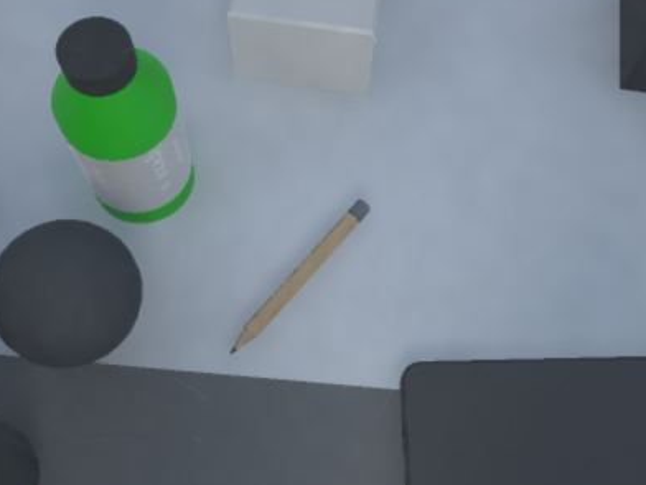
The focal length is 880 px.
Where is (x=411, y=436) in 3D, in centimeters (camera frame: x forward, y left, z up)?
(40.9, -4.1, -8.9)

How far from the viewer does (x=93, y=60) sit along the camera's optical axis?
0.347 metres

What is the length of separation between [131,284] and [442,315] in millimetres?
152

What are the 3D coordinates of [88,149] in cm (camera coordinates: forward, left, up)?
(37.8, 10.0, 4.0)

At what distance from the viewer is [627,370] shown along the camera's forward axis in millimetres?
422

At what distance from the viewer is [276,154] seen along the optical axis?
18.46 inches

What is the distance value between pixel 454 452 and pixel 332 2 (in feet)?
0.734

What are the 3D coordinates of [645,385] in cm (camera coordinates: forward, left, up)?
(41.9, -15.4, -6.8)

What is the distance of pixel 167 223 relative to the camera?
1.488 feet

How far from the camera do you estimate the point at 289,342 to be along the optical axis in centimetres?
43.3

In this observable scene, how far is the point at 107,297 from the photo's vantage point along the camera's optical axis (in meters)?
0.381

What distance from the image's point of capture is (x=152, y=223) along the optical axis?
45.3 centimetres

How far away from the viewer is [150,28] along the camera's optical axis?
0.495 metres

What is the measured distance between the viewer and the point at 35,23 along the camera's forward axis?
495mm
